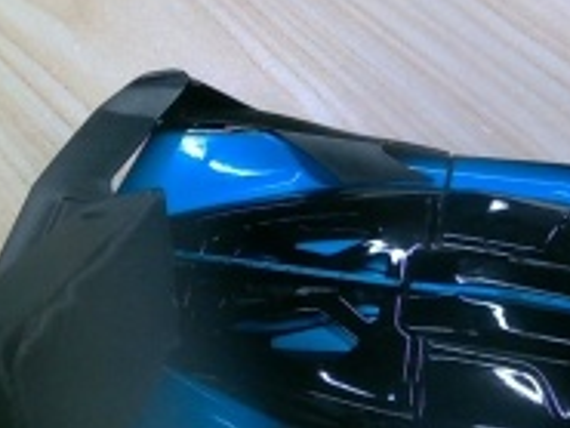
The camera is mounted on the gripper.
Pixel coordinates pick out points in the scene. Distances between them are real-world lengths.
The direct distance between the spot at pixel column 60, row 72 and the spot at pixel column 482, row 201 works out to 11.5 cm.
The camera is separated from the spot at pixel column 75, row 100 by 16.6 cm.
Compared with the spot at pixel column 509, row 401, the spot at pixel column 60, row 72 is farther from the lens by 8.7 cm.
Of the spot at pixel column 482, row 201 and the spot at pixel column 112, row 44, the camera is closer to the spot at pixel column 482, row 201.
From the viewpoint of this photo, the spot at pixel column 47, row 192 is 10.5 cm away.
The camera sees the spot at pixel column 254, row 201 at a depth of 11.1 cm.
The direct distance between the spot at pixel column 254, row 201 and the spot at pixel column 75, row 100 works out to 7.4 cm.
